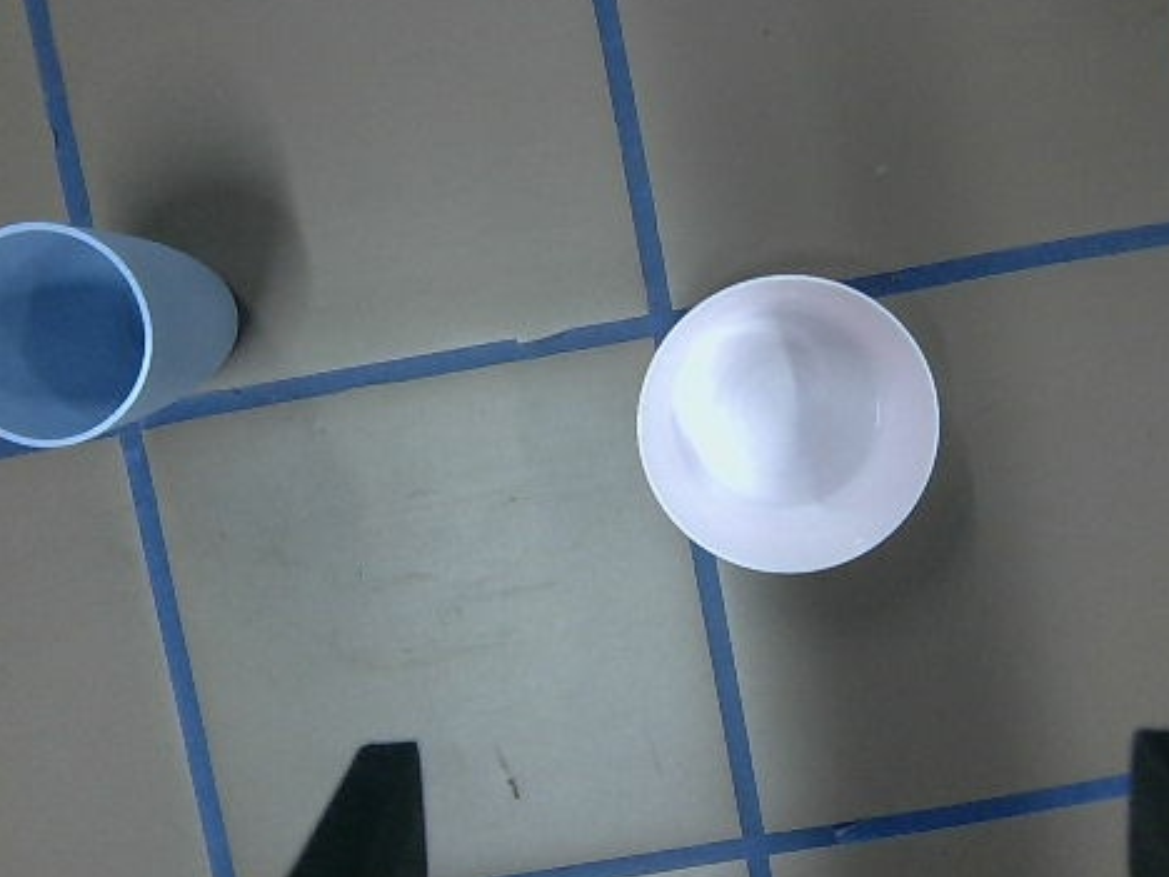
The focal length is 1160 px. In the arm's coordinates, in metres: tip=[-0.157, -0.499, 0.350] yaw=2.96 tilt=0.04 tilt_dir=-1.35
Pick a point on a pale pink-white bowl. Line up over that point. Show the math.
Pale pink-white bowl: at (790, 418)
Spot straight below the gripper: (725, 417)
Offset right in the picture ≈ 0.028 m
Offset up in the picture ≈ -0.001 m
Picture right, in the arm's axes = (cos(yaw), sin(yaw)) = (cos(2.96), sin(2.96)) = (-0.984, 0.181)
Picture up, in the arm's axes = (-sin(yaw), cos(yaw)) = (-0.181, -0.984)
Move = offset right × picture right + offset up × picture up = 0.028 × (-0.984, 0.181) + (-0.001) × (-0.181, -0.984) = (-0.027, 0.006) m
Target = tip + move = (-0.157, -0.499) + (-0.027, 0.006) = (-0.184, -0.493) m
Distance to move = √((-0.027)² + 0.006²) = 0.028 m
Lined up before moving (within 0.02 m)? 0.028 ≥ 0.02, so no
